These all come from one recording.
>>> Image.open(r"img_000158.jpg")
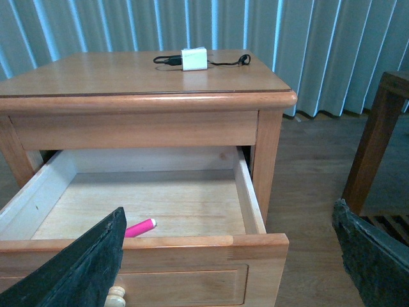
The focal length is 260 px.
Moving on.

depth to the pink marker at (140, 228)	15.4 in
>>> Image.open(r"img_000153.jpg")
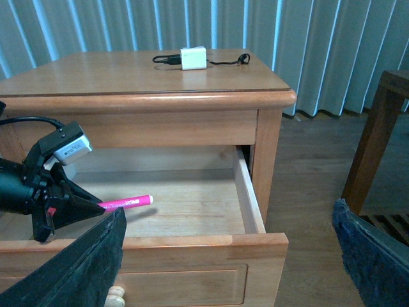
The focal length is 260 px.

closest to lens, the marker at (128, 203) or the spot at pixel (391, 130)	the marker at (128, 203)
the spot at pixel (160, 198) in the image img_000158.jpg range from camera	18.2 in
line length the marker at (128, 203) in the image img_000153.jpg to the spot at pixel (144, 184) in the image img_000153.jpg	4.5 in
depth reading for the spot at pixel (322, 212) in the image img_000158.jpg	32.9 in
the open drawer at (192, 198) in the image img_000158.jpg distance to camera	18.1 in
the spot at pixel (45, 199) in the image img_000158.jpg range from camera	16.7 in
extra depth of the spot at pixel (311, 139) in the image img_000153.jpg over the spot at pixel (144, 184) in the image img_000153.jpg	30.1 in
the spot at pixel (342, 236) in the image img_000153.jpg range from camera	3.7 in
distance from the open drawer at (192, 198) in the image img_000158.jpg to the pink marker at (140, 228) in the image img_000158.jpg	4.3 in
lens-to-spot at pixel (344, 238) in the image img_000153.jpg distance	3.6 in
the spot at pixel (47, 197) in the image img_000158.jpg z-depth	16.9 in
